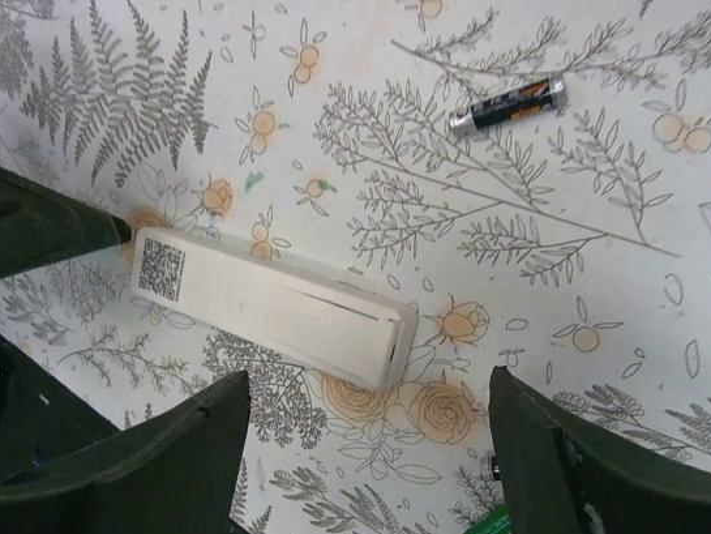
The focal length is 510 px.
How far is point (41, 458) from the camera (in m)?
0.348
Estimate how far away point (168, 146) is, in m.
0.270
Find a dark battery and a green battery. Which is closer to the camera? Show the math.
Dark battery: pixel (539, 97), depth ≈ 18.0 cm
Green battery: pixel (493, 528), depth ≈ 20.2 cm
Depths: 18.0 < 20.2
Closer: dark battery
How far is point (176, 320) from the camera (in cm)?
27.8
